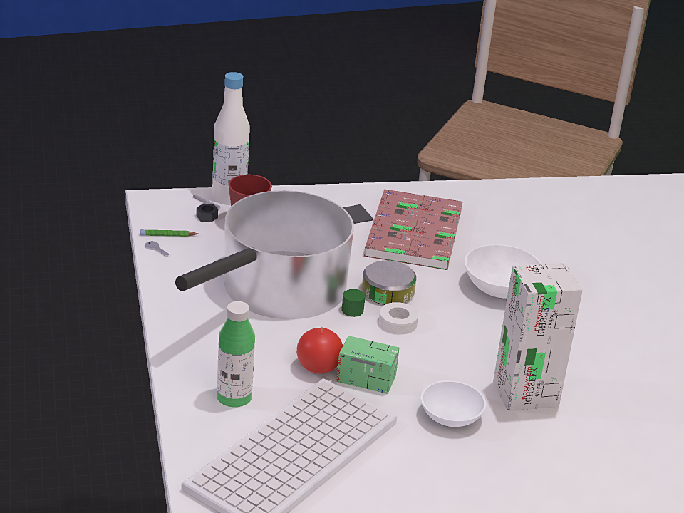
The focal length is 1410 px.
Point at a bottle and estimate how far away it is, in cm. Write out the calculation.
Position in the image: (236, 357)
Endpoints: (218, 353), (253, 355)
Size in pixels = √((253 - 218)² + (355 - 353)²) = 35 px
True size ≈ 4.9 cm
Depth = focal length · true size / size in pixels = 1410 · 4.9 / 35 = 197.4 cm
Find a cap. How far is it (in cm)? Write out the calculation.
Position in the image: (353, 303)
Endpoints: (351, 316), (354, 289)
Size in pixels = √((354 - 351)² + (316 - 289)²) = 27 px
True size ≈ 4.2 cm
Depth = focal length · true size / size in pixels = 1410 · 4.2 / 27 = 219.3 cm
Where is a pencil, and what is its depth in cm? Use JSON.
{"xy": [167, 233], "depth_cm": 234.0}
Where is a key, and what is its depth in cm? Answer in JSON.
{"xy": [155, 247], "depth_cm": 230.6}
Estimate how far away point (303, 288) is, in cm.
214.0
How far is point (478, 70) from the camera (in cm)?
376.2
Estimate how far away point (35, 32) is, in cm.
506.1
